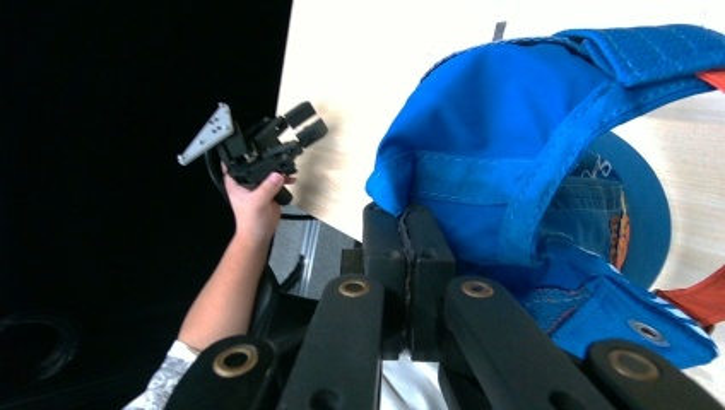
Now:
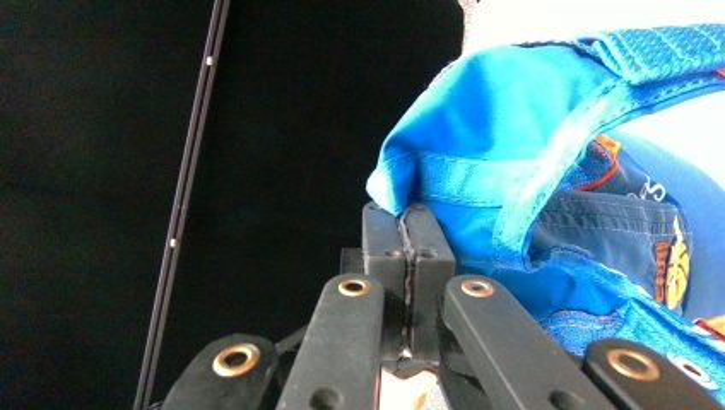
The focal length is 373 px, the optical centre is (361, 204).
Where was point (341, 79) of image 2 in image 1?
out of view
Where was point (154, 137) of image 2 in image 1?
out of view
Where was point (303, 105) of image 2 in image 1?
out of view
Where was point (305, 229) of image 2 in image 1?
[164, 114]
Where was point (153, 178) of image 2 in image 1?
out of view
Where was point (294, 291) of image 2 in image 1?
[162, 182]
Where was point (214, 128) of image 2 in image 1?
out of view
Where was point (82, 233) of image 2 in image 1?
out of view
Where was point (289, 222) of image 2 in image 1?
[144, 106]
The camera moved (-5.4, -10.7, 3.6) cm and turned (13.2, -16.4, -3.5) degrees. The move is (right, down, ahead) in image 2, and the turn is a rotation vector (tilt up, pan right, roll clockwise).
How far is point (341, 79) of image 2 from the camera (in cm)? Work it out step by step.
In image 1: out of view, so can't triangulate
Depth ≈ 124.3 cm
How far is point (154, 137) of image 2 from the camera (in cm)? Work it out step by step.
In image 1: out of view, so can't triangulate
Depth ≈ 106.2 cm
